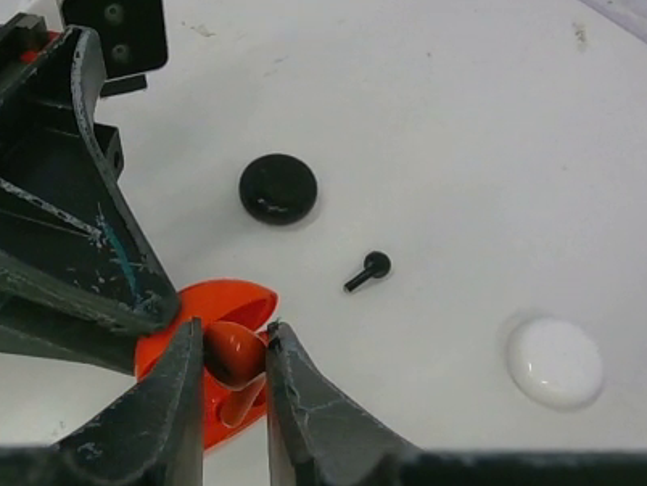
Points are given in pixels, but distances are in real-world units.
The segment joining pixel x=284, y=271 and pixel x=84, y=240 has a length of 212 mm.
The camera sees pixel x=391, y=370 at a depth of 352 mm.
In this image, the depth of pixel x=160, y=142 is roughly 415 mm.
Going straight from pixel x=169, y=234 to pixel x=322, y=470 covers 331 mm.
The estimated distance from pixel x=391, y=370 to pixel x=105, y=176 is 218 mm.
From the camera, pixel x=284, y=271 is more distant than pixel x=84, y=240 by 207 mm.
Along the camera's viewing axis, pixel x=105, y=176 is 182 mm out.
